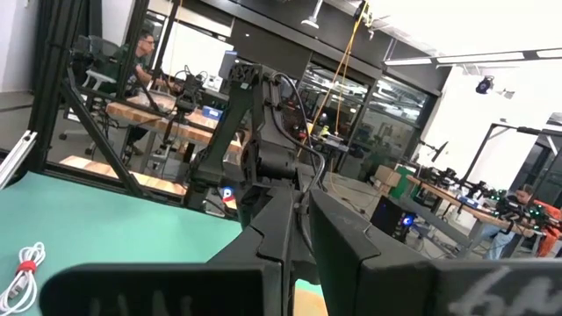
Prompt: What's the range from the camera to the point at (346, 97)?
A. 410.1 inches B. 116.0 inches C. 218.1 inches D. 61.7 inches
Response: C

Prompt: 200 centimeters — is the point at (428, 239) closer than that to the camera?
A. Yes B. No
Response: B

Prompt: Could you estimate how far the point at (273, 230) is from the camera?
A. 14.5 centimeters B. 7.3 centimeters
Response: B

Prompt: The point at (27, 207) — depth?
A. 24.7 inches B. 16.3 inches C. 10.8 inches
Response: A

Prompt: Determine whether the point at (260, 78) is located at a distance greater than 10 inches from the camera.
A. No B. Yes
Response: B

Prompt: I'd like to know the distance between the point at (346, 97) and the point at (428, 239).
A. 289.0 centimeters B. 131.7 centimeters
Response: A

